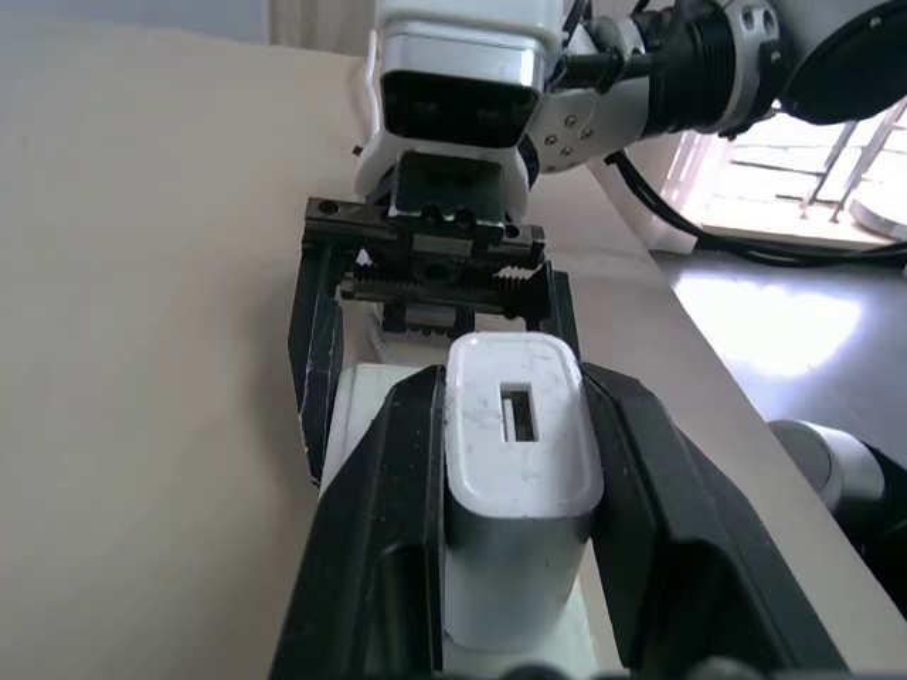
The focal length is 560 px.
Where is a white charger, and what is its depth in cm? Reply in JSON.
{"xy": [513, 489], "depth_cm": 7.7}
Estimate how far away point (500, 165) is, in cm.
17.5
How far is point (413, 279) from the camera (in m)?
0.181
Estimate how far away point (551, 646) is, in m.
0.102
